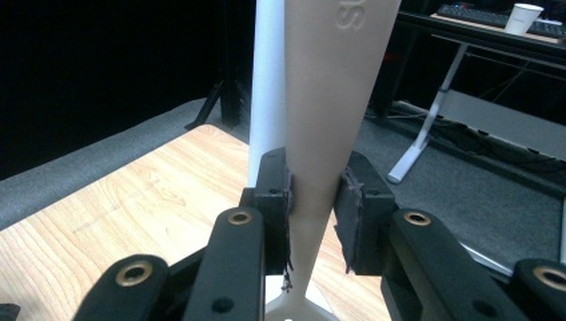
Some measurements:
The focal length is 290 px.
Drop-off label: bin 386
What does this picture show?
A black two-fingered gripper holds a long, pale piece with raised lettering above a light wood-grain surface, with a dark desk in the background.
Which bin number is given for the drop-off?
Bin 386
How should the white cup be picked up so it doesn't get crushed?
Grip its sides gently, keeping it upright.
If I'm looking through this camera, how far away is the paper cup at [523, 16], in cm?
89.5
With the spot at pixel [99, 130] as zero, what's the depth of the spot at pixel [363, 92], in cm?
-130.8
